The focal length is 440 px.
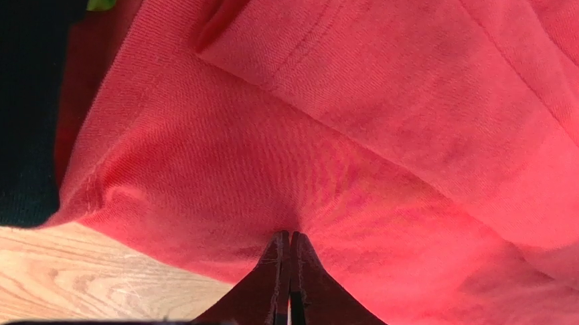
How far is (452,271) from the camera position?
7.49 inches

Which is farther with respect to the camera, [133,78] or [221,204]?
[221,204]

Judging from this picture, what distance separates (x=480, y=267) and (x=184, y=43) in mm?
159

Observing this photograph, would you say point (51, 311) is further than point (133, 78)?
Yes

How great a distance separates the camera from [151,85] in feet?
0.382

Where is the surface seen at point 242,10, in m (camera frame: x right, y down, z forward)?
(-0.012, -0.038, 0.113)

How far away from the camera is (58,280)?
0.153 metres

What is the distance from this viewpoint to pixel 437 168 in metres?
0.154

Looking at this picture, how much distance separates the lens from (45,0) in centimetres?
9.8

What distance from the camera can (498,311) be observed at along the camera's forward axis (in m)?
0.215

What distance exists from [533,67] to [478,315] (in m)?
0.129

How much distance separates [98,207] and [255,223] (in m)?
0.049

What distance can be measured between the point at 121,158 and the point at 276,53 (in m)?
0.052

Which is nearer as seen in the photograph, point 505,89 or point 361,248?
point 505,89

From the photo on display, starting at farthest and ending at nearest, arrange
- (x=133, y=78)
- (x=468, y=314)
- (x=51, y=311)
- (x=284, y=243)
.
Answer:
(x=468, y=314), (x=51, y=311), (x=284, y=243), (x=133, y=78)

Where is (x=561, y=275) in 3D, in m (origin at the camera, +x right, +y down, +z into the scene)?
(0.136, 0.056, 0.211)

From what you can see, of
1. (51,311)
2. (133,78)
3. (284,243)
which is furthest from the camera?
(51,311)

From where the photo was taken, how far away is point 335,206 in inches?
6.03

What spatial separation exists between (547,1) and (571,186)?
81 millimetres

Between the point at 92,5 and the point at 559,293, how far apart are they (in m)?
0.244

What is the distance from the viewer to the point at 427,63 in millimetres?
134

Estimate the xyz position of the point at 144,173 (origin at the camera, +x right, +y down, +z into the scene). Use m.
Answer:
(-0.042, 0.003, 0.127)

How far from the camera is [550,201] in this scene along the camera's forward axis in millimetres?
178
